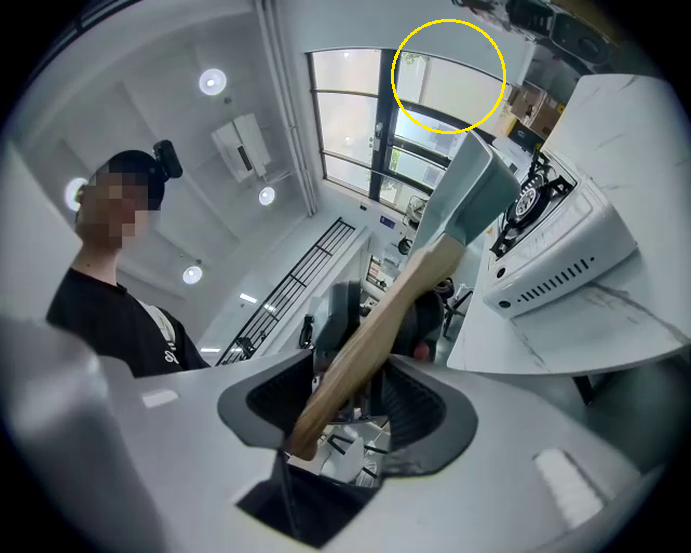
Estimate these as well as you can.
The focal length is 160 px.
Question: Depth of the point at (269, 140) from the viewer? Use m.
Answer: 3.69

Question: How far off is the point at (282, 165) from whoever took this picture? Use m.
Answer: 4.57

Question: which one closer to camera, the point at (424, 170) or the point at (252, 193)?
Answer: point at (424, 170)

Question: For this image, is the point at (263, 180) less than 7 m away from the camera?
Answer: yes

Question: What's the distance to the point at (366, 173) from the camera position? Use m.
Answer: 3.98

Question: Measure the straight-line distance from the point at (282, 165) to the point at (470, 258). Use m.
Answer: 5.76

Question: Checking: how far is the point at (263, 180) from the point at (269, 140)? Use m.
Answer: 1.22

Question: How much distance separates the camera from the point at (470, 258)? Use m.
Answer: 2.36

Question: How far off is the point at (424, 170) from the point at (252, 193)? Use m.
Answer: 5.00

